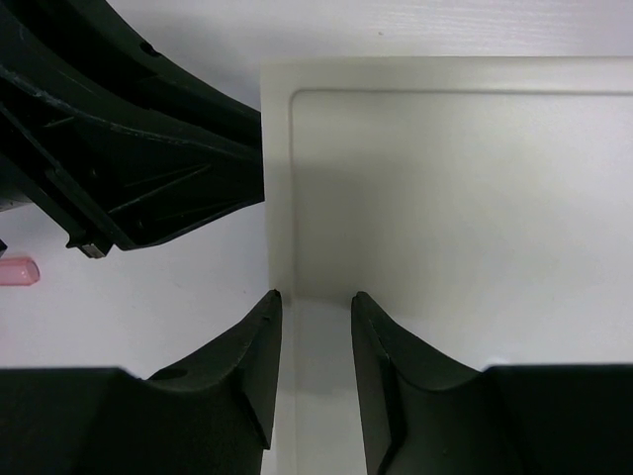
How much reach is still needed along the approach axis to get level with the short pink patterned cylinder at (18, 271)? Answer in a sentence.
To be level with the short pink patterned cylinder at (18, 271), the gripper must still advance 14.3 cm.
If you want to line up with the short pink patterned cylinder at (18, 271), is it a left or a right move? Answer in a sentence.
Relative to the end effector, the short pink patterned cylinder at (18, 271) falls on the left.
